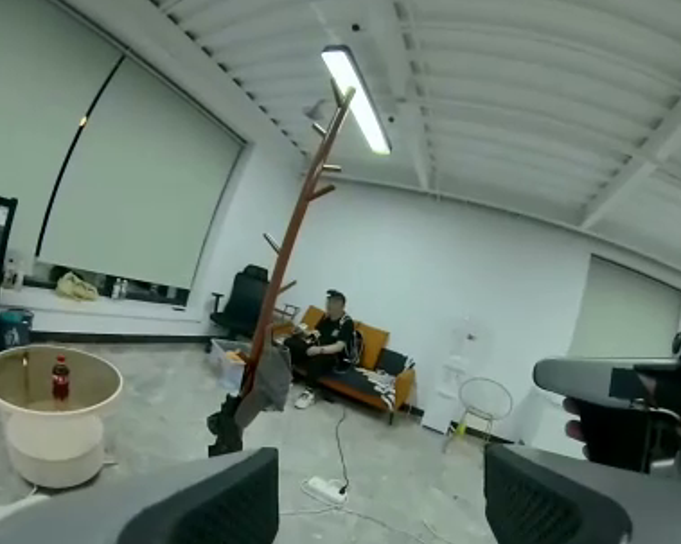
I'm trying to tell which is farther from the camera, pixel (313, 284) or pixel (168, 155). -> Pixel (313, 284)
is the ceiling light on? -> Yes, the long ceiling light is lit.
Check whether pixel (358, 175) lies at a greater depth than the stand near (283, 264). -> Yes
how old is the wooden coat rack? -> I can't tell its age from a photo.
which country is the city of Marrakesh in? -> Marrakesh is in Morocco.
Depth estimate for pixel (450, 182), please. Round it. -> About 11 ft
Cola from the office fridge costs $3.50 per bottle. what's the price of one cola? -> $3.50
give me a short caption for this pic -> Person seated on an orange sofa beyond a coat rack
